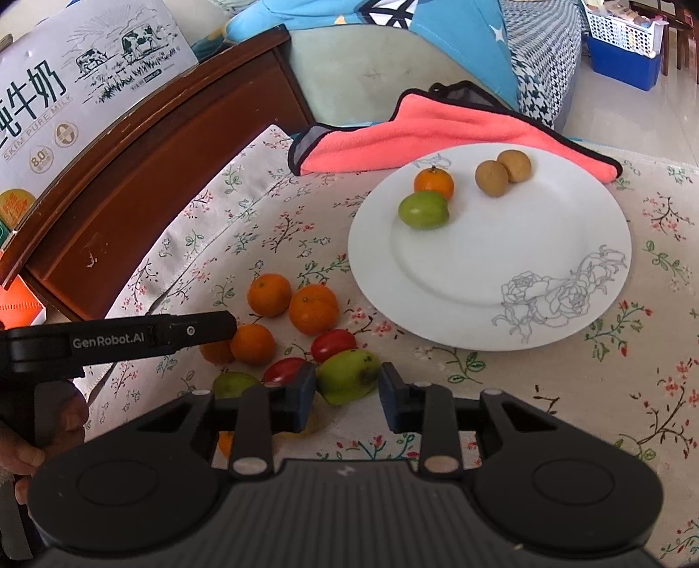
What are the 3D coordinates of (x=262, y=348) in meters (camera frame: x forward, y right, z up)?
(0.203, -0.052, -0.035)

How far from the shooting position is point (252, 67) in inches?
14.08

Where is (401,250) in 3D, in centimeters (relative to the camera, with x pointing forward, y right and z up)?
(22.4, 4.0, 3.0)

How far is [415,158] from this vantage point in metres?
0.293

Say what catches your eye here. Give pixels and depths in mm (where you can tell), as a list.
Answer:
- red tomato [333, 343]
- green fruit [347, 375]: 138 mm
- plate [489, 323]: 161 mm
- milk carton [88, 74]

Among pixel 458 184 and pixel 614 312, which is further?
pixel 458 184

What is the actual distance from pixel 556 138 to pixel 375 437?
28.4cm

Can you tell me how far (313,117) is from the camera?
1.565 feet

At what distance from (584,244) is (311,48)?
421mm

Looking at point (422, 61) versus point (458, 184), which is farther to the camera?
point (422, 61)

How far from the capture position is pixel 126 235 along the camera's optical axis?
12.42 inches

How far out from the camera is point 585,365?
13.6 cm

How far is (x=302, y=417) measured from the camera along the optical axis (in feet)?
0.315

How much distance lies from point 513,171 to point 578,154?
72mm

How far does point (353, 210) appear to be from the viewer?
11.24 inches

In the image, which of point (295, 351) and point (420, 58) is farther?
point (420, 58)

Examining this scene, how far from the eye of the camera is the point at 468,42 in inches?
9.70

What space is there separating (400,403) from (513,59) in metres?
0.438
